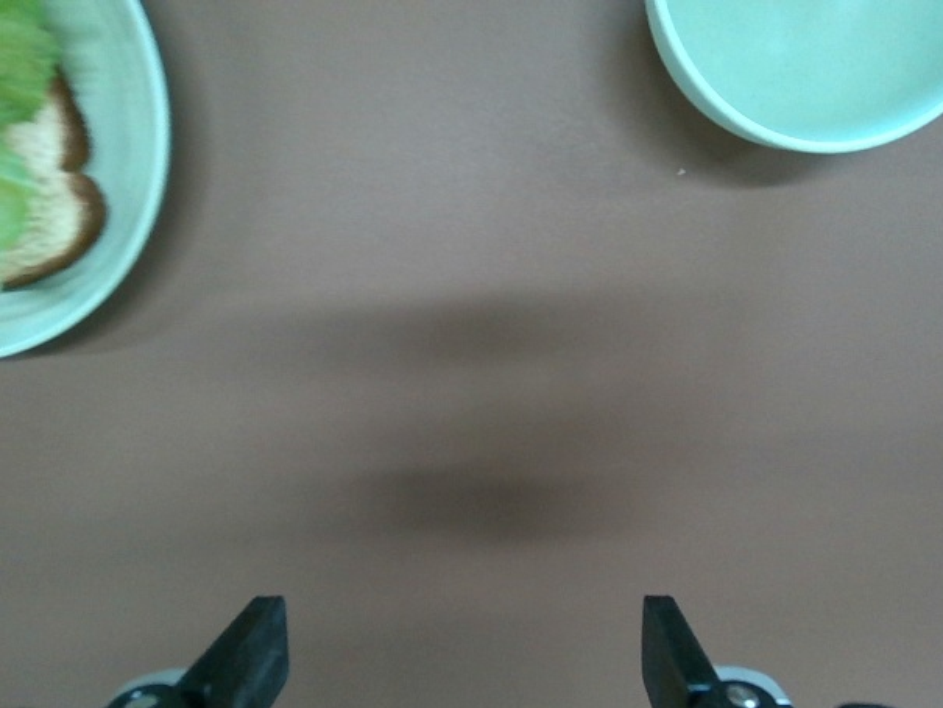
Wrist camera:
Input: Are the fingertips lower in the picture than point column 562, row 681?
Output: No.
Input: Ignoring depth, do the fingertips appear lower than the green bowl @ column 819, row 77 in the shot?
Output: Yes.
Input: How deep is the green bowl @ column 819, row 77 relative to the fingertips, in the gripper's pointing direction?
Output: About 97mm along the axis.
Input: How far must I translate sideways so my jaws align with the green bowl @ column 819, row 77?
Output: Probably 139mm right.
